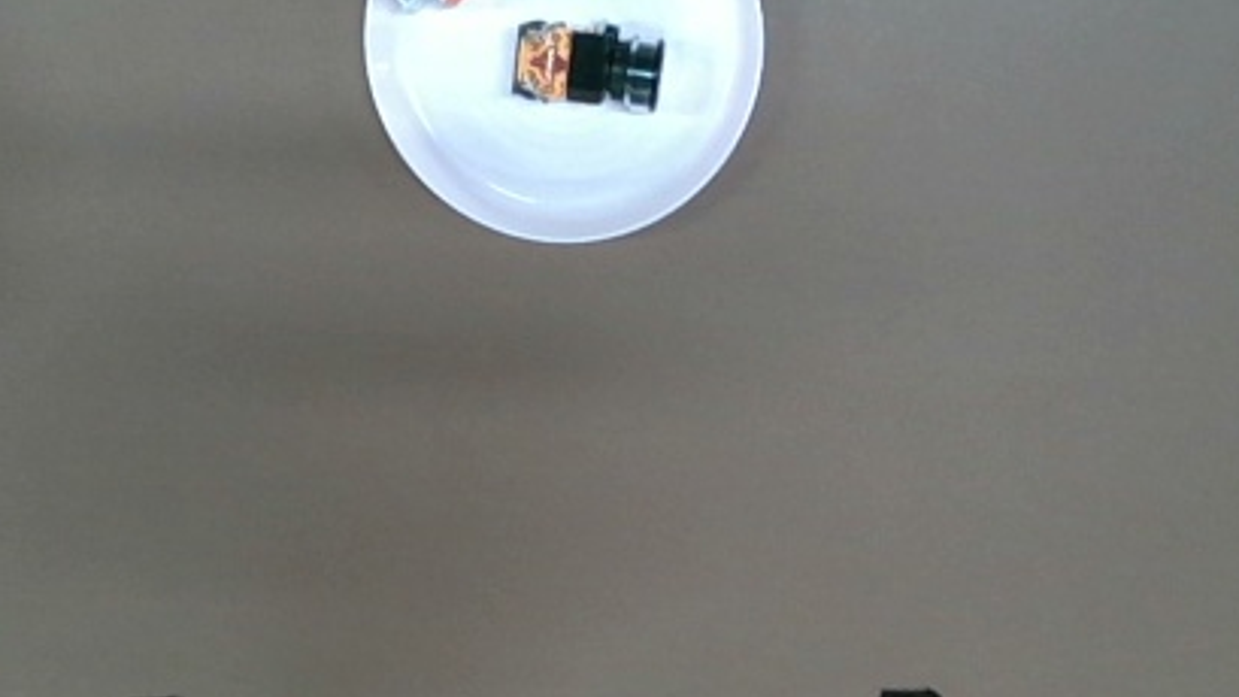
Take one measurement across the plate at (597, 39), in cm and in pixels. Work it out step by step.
Real size ≈ 18.4 cm
Edges: (365, 39), (761, 39)
Apparent size = 761 − 365 = 396 px
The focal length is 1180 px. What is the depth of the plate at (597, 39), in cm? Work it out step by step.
Distance = focal length × real size ÷ apparent size = 1180 × 18.4 ÷ 396 = 54.8 cm
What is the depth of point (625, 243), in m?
0.58
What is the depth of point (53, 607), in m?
0.65
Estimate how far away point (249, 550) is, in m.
0.63
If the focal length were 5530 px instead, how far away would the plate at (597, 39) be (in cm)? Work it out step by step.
Distance = focal length × real size ÷ apparent size = 5530 × 18.4 ÷ 396 = 256.9 cm
